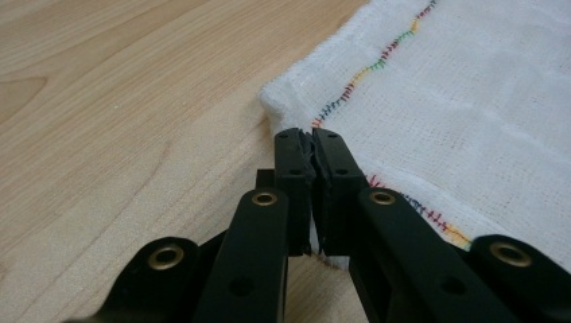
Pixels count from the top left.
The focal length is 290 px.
- Compared with the point at x=61, y=257, is the point at x=221, y=45 closer to the camera? Yes or no?
- no
- Depth check: which is nearer the camera, the point at x=19, y=244 or the point at x=443, y=57?
- the point at x=19, y=244
- Camera-to-cloth at x=485, y=101 range?
- 5.5in
